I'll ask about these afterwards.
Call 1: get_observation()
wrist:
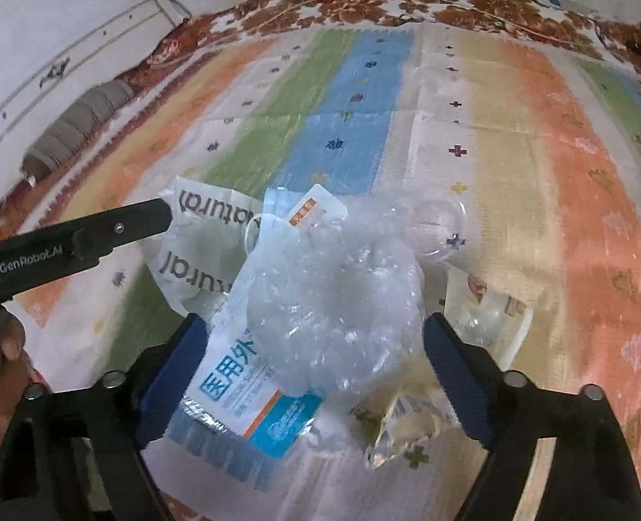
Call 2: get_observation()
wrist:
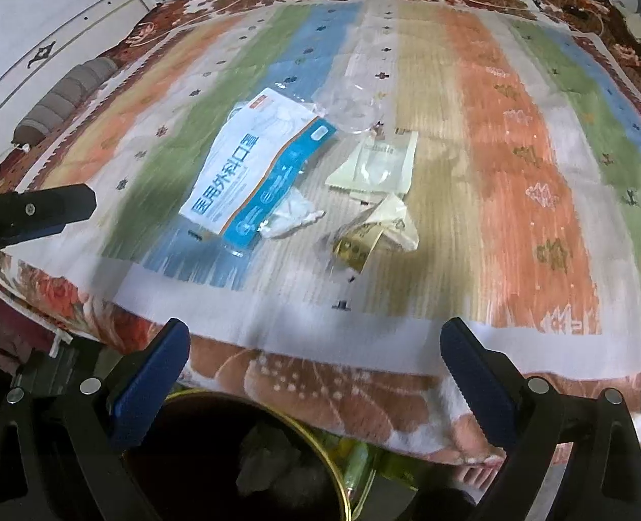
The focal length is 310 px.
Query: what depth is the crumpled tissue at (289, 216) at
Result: 27.0cm
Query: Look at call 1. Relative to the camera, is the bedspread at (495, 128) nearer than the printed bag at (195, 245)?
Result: no
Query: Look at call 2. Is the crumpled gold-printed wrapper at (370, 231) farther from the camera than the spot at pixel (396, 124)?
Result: no
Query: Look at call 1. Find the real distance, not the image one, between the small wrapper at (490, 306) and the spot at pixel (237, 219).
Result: 18.8cm
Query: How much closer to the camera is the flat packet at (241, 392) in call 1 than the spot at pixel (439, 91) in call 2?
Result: 17.8cm
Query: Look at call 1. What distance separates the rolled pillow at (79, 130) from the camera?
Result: 58.5cm
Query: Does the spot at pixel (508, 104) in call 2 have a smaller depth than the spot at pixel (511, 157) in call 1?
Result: no
